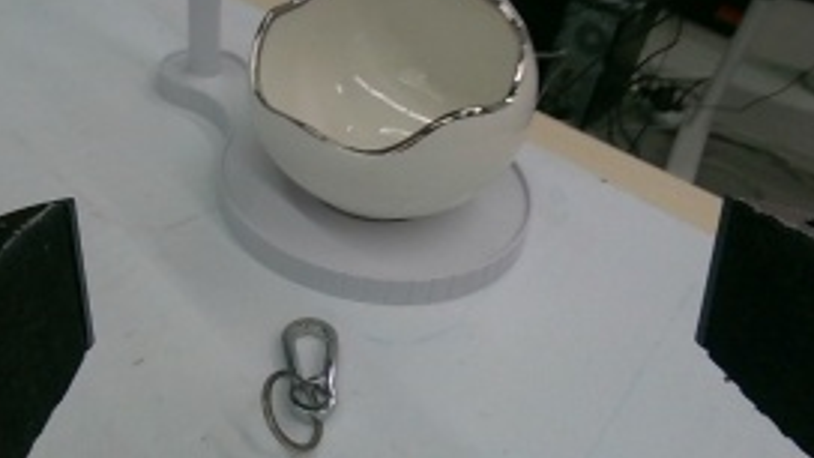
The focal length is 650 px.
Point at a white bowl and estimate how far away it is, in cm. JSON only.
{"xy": [396, 73], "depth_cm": 35.2}
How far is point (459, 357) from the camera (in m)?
0.273
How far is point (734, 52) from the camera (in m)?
1.540
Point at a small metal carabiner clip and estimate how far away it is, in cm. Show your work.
Position in the image: (312, 387)
Edges: (277, 374), (337, 395)
Apparent size = √((337 - 277)² + (395 - 374)²) = 64 px
True size ≈ 2.5 cm
Depth = focal length × true size / apparent size = 650 × 2.5 / 64 = 25.4 cm
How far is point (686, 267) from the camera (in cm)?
33.5
